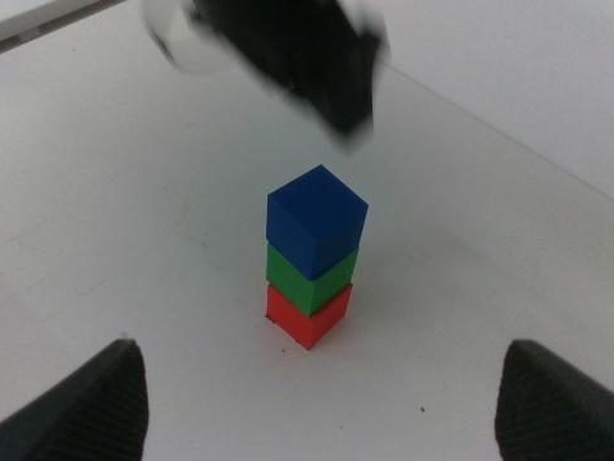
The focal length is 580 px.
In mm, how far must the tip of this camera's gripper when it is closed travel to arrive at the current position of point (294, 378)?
372

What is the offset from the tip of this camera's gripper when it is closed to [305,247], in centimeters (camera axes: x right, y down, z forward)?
(-0.5, -1.9, 27.7)

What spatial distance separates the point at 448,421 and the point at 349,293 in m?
0.128

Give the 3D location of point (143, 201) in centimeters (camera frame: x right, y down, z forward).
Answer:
(-16.4, -2.9, 57.8)

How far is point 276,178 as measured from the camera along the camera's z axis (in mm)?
612

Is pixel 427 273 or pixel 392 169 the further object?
pixel 392 169

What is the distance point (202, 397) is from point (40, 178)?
0.961 ft

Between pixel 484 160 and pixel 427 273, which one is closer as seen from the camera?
pixel 427 273

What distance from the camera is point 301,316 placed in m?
0.466

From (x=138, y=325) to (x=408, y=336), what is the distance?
0.235m

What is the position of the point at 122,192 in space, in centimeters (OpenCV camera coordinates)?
(-18.8, -3.8, 58.4)

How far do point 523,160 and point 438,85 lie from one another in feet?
0.487

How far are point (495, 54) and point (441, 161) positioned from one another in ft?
0.440

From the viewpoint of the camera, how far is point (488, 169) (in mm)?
656

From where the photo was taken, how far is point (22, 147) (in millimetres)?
610

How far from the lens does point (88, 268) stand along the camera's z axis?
52.8cm

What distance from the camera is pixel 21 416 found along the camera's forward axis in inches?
3.28

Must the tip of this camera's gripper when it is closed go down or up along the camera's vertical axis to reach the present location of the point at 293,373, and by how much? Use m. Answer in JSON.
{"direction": "down", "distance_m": 0.087}

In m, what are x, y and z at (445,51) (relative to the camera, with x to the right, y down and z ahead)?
(0.166, -0.214, 0.702)

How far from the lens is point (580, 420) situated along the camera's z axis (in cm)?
9.0

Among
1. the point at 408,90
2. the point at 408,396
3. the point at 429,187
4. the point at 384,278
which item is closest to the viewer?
the point at 408,396

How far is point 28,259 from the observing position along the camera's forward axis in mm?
529

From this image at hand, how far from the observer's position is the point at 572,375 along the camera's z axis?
10.0cm

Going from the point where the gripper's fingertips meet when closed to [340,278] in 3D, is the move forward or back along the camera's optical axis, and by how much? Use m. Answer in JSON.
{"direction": "forward", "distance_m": 0.329}

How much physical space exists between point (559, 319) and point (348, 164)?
26.2 cm

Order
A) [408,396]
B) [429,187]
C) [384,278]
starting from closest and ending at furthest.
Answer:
[408,396]
[384,278]
[429,187]

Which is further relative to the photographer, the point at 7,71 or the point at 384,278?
the point at 7,71
